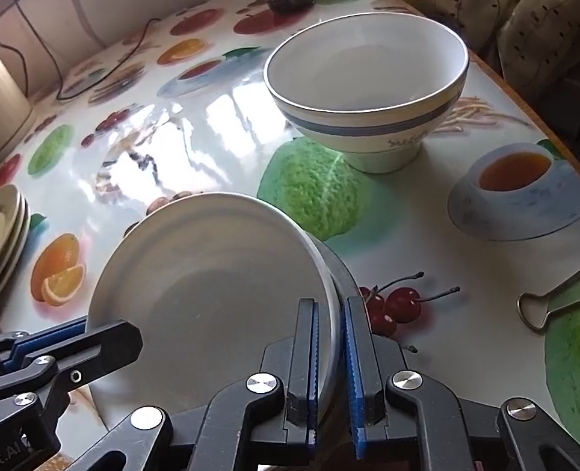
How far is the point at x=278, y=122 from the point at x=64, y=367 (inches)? 9.0 inches
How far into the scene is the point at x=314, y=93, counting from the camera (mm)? 210 millimetres
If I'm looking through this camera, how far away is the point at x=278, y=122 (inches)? 11.0 inches
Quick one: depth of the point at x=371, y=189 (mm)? 216 millimetres
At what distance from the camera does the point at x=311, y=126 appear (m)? 0.169 metres
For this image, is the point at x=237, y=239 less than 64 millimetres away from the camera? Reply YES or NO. NO
